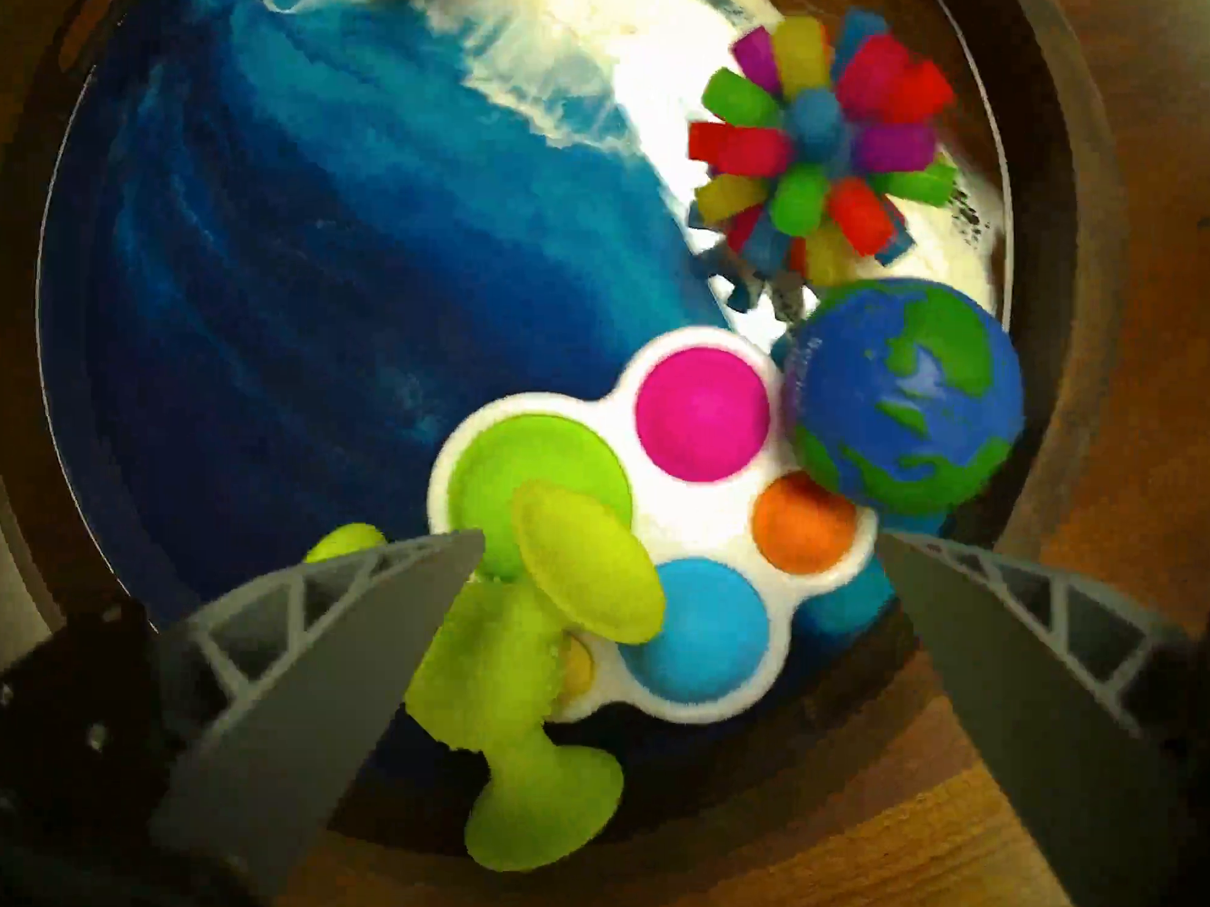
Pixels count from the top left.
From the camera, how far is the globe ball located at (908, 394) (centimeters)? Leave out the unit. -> 13.3
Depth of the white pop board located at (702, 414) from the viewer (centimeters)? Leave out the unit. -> 18.7
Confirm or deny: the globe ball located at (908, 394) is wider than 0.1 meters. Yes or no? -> no
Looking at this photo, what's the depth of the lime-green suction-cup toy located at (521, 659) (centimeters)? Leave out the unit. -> 14.6
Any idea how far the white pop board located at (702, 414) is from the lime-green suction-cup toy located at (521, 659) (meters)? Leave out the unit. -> 0.087
